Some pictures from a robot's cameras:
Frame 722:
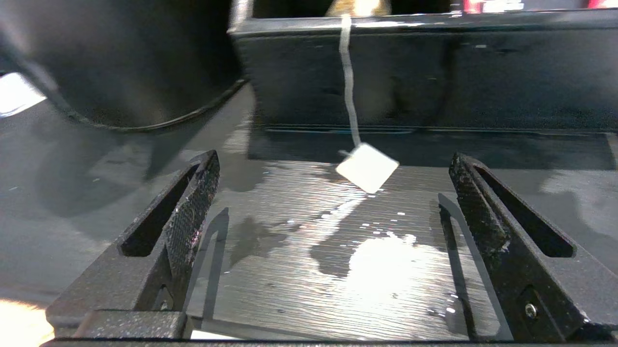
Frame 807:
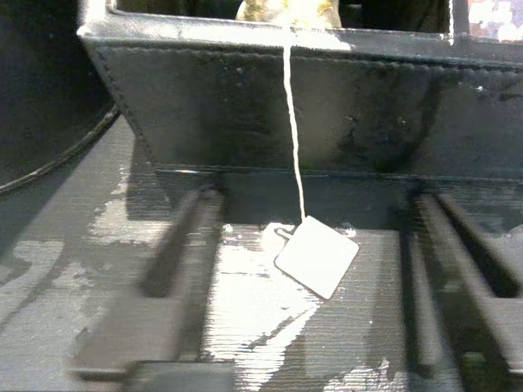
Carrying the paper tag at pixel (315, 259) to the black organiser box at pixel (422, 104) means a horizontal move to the right in the frame.
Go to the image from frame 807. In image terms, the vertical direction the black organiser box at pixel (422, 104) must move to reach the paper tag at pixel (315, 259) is down.
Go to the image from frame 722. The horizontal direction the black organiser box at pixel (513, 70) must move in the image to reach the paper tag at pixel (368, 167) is left.
